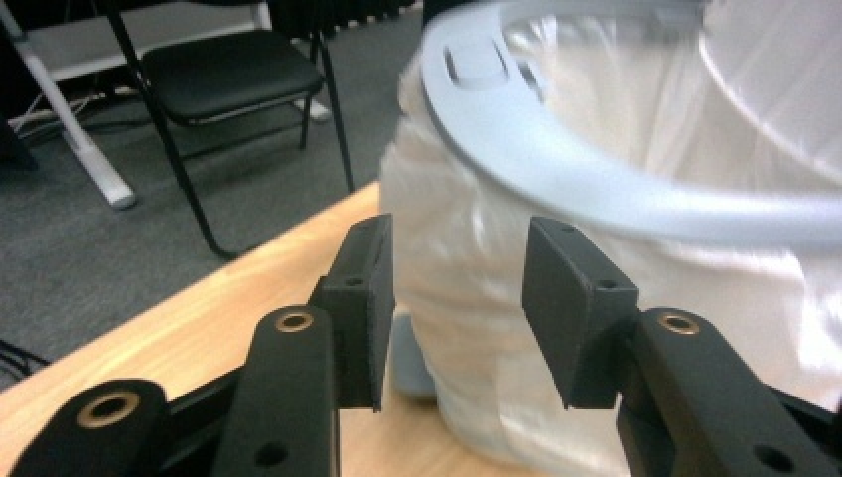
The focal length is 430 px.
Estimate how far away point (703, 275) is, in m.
0.120
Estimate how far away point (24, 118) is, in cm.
147.7
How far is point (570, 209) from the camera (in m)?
0.122
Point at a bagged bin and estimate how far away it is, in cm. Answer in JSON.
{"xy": [632, 94], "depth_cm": 27.1}
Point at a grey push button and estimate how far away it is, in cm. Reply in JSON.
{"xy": [477, 72], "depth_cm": 16.3}
